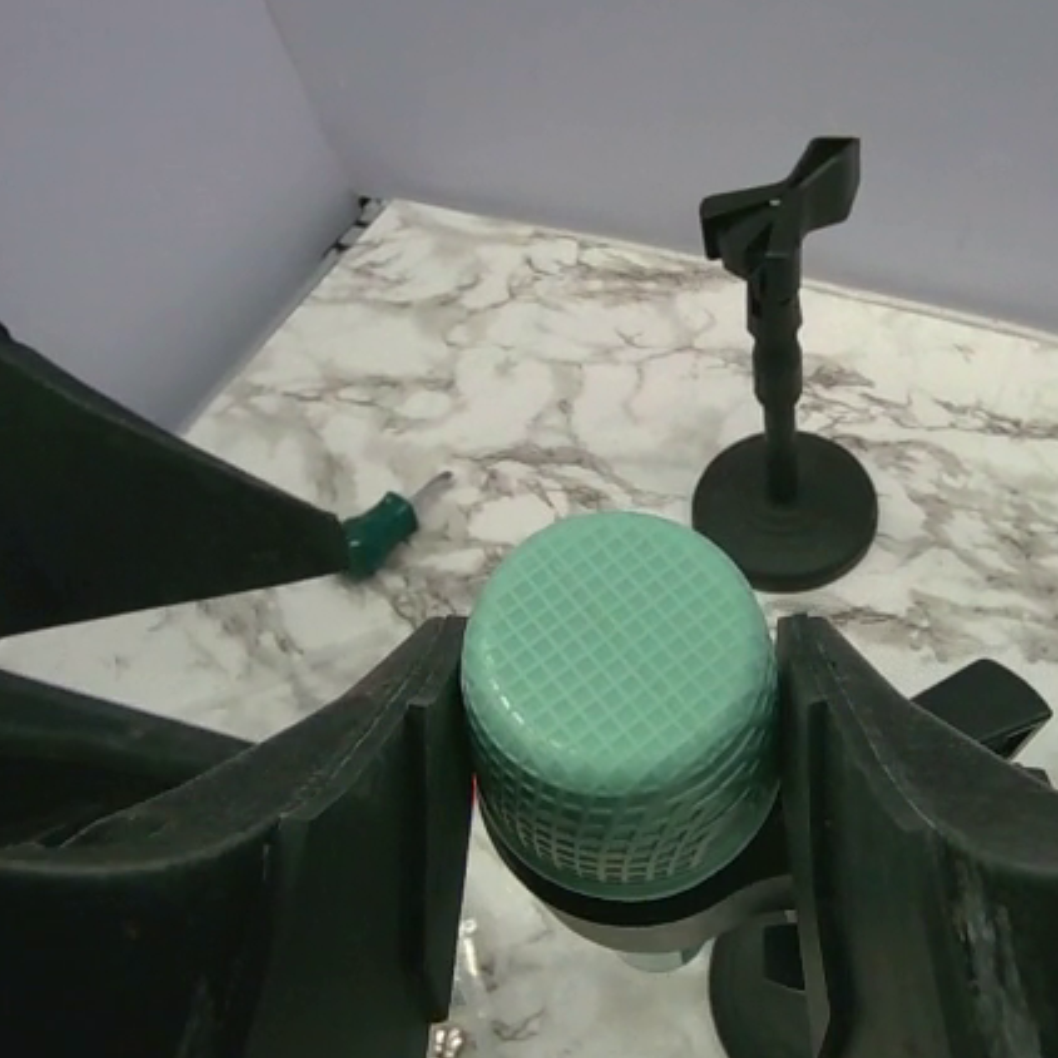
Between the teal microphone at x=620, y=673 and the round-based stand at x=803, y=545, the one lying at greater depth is the round-based stand.
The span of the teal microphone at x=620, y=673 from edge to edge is 4 cm.
